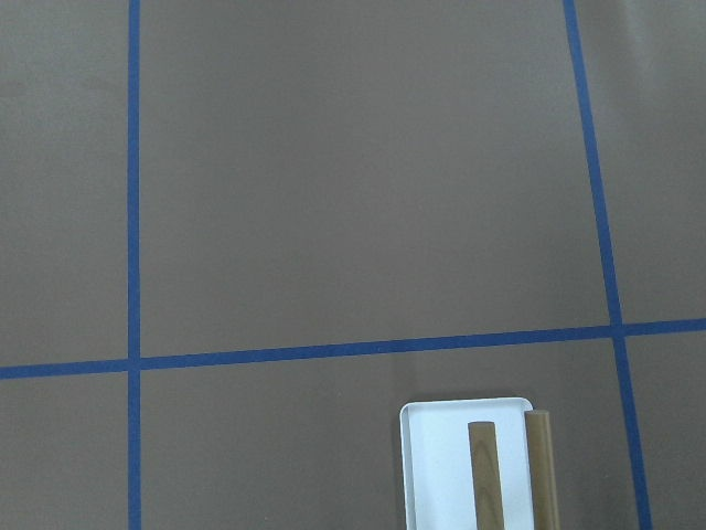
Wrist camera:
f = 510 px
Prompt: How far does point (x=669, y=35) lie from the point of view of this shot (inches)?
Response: Close to 18.3 in.

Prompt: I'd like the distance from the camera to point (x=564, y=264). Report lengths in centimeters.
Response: About 43.4 cm from the camera.

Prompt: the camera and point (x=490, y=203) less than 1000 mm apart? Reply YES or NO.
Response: YES

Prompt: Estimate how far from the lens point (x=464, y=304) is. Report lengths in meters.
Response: It's roughly 0.430 m from the lens.

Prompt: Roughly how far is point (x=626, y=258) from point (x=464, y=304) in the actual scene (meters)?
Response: Roughly 0.143 m in a straight line.

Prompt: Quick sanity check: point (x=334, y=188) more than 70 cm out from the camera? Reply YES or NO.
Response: NO

